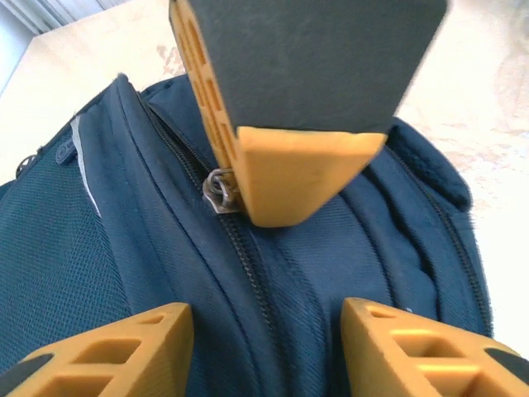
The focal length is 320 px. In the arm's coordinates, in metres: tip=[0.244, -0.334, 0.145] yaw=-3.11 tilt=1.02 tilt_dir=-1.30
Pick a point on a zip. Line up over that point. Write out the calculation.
Zip: at (230, 221)
Where the gripper would land: (263, 314)
Error right in the image ≈ -0.008 m
Error up in the image ≈ 0.027 m
Image right, in the arm's axes = (cos(yaw), sin(yaw)) = (cos(-3.11), sin(-3.11)) = (-1.000, -0.032)
Image up, in the arm's axes = (-sin(yaw), cos(yaw)) = (0.032, -1.000)
Move = error right * image right + error up * image up = -0.008 * (-1.000, -0.032) + 0.027 * (0.032, -1.000) = (0.009, -0.027) m
New position = tip + move = (0.244, -0.334) + (0.009, -0.027) = (0.253, -0.361) m
Distance to move = sqrt(0.009^2 + (-0.027)^2) = 0.028 m
Lined up already (within 0.02 m)? 0.028 >= 0.02, so no
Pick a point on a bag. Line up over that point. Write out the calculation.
Bag: at (381, 243)
Where the gripper would land: (263, 314)
Error right in the image ≈ 0.036 m
Error up in the image ≈ 0.026 m
Image right, in the arm's axes = (cos(yaw), sin(yaw)) = (cos(-3.11), sin(-3.11)) = (-1.000, -0.032)
Image up, in the arm's axes = (-sin(yaw), cos(yaw)) = (0.032, -1.000)
Move = error right * image right + error up * image up = 0.036 * (-1.000, -0.032) + 0.026 * (0.032, -1.000) = (-0.035, -0.027) m
New position = tip + move = (0.244, -0.334) + (-0.035, -0.027) = (0.209, -0.361) m
Distance to move = sqrt((-0.035)^2 + (-0.027)^2) = 0.044 m
Lined up already (within 0.02 m)? 0.044 >= 0.02, so no
